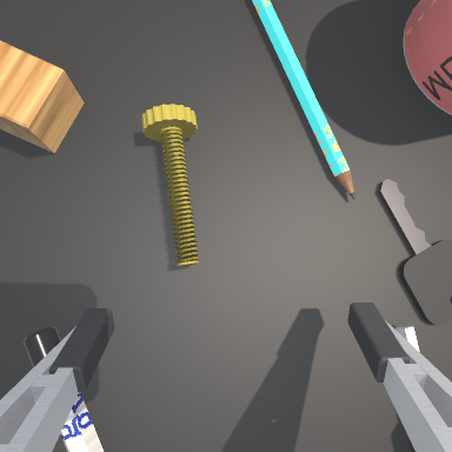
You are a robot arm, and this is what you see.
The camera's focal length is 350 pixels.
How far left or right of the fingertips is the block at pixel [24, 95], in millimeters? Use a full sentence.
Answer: The side offset from the fingertips to the block at pixel [24, 95] works out to 63 mm left.
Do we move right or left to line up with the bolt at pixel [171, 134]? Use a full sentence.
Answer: To center on the bolt at pixel [171, 134], the arm must translate left.
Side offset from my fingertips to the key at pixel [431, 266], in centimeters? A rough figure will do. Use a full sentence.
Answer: The sideways correction needed to align the end effector with the key at pixel [431, 266] is 8 cm right.
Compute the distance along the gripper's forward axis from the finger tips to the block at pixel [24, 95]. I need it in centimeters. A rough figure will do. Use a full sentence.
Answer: Moving straight along its axis, the tool tip reaches the level of the block at pixel [24, 95] after 3 cm.
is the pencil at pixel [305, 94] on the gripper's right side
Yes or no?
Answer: Yes.
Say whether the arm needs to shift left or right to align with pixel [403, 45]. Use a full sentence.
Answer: With the gripper as reference, pixel [403, 45] sits to the right.
